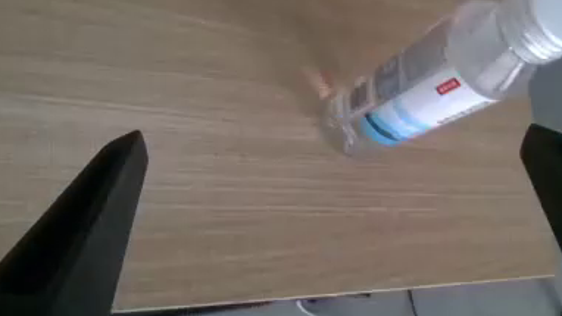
Weighing the spot at (264, 36) against the spot at (162, 253) for camera distance, the nearer is the spot at (162, 253).
Weighing the spot at (474, 299) against the spot at (161, 253) for camera distance, the nearer is the spot at (161, 253).
Weighing the spot at (219, 190) against the spot at (453, 141) for camera distance, the nearer is the spot at (219, 190).
The camera sees the spot at (275, 222) at a depth of 35.7cm.
